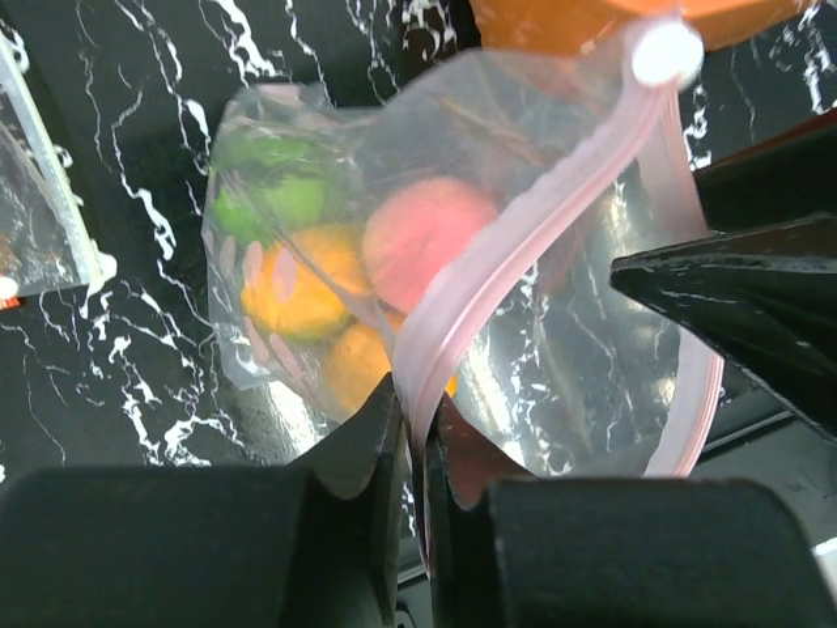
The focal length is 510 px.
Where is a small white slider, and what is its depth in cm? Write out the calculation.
Pixel: (666, 52)
Edges: (632, 54), (702, 54)
Span in the image = 702 - 632 = 70 px
Real span ≈ 1.8 cm
Distance from the camera = focal length × real span / span in the image = 510 × 1.8 / 70 = 13.1 cm
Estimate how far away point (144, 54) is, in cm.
35.8
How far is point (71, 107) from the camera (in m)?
0.356
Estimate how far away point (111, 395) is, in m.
0.378
